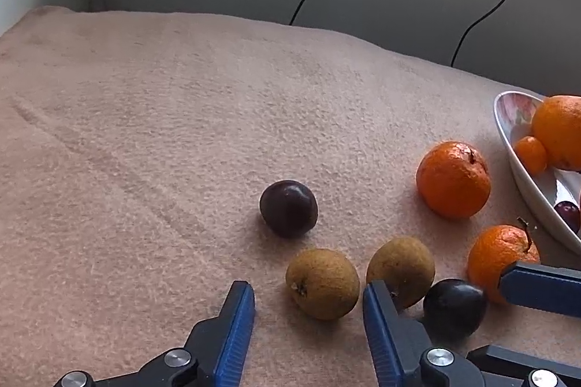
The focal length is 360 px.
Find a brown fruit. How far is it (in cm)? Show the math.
Pixel: (401, 262)
Edge pixels: (379, 248), (427, 291)
Span in the image = sqrt((427 - 379)^2 + (291 - 248)^2) = 64 px
Actual span: about 2.5 cm
Distance = focal length * actual span / span in the image = 360 * 2.5 / 64 = 14.1 cm
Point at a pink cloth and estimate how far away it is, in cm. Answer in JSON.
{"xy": [70, 210], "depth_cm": 12.4}
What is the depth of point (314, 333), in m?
0.123
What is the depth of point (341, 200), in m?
0.168
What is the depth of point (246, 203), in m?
0.152
